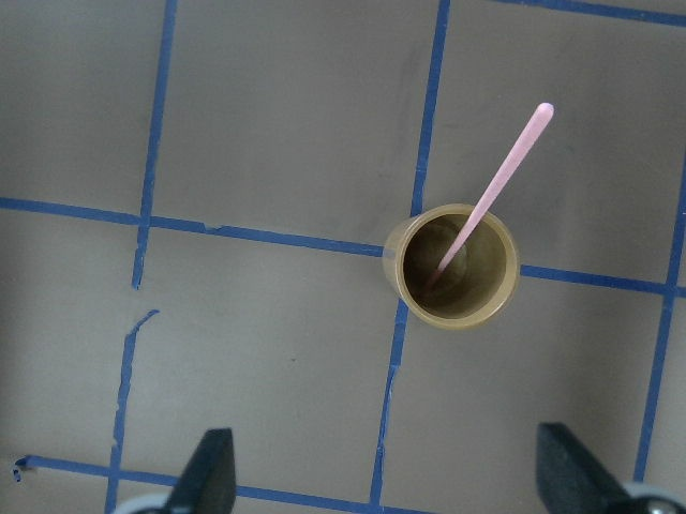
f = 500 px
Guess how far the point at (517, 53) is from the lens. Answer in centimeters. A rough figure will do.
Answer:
44 centimeters.
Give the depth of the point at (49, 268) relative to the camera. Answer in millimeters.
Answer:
460 millimeters.
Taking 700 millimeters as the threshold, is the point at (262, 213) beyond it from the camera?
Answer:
No.
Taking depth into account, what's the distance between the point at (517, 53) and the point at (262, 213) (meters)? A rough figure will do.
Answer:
0.27 meters.
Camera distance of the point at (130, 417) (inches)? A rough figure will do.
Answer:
18 inches.
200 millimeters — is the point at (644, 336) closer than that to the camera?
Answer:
No.
